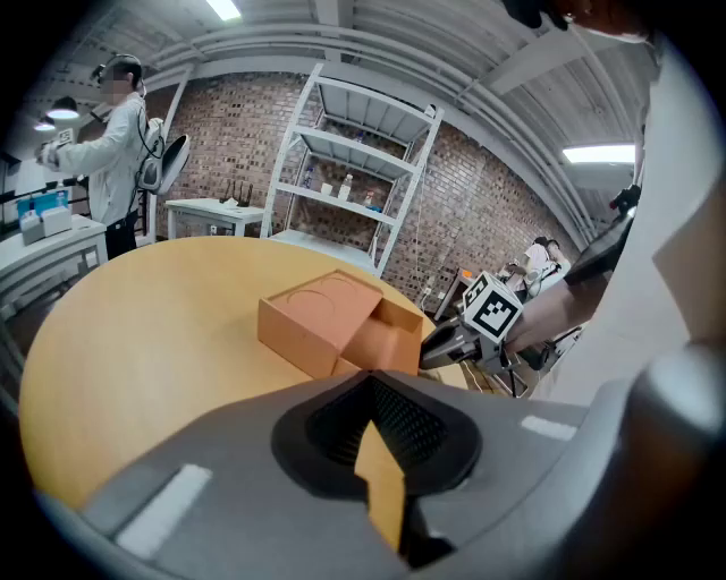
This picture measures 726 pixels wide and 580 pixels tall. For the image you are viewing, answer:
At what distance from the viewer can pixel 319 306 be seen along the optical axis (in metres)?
0.299

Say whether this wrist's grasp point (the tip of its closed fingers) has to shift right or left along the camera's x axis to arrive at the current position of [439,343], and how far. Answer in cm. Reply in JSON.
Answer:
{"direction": "right", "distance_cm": 13.7}

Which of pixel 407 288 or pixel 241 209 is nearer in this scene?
pixel 241 209

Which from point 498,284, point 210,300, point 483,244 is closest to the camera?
point 498,284

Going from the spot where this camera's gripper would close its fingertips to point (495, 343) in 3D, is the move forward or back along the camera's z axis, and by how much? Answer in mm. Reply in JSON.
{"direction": "forward", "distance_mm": 104}

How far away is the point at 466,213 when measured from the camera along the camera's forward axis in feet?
6.389

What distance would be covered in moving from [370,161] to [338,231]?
0.847m

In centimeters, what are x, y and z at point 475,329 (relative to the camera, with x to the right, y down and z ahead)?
(16.8, 6.3, 23.0)

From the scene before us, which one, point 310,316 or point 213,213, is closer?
point 310,316

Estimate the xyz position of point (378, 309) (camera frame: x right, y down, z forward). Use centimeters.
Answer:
(3.3, 5.6, 42.8)

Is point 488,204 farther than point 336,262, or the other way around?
point 488,204

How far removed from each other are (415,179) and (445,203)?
38.64 inches

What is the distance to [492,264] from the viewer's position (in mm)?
2296

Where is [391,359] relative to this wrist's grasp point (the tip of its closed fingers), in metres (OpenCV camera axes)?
(0.046, 0.093, 0.219)

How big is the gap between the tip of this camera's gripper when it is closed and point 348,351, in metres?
0.222

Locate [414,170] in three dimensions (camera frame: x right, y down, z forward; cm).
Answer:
(36.5, -87.2, 109.7)

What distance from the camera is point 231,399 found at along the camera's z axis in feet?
0.554

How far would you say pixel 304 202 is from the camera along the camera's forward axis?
173.6 centimetres

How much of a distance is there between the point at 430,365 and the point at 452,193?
7.351 feet

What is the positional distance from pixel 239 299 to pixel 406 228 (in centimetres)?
197.3

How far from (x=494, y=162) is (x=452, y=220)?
1062 mm

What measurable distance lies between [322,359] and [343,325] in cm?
6.4

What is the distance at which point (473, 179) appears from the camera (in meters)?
1.757

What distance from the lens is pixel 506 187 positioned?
1.798m

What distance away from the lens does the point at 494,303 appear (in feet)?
0.661

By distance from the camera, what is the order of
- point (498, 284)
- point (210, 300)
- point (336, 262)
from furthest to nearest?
1. point (336, 262)
2. point (210, 300)
3. point (498, 284)

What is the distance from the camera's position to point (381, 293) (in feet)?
1.368
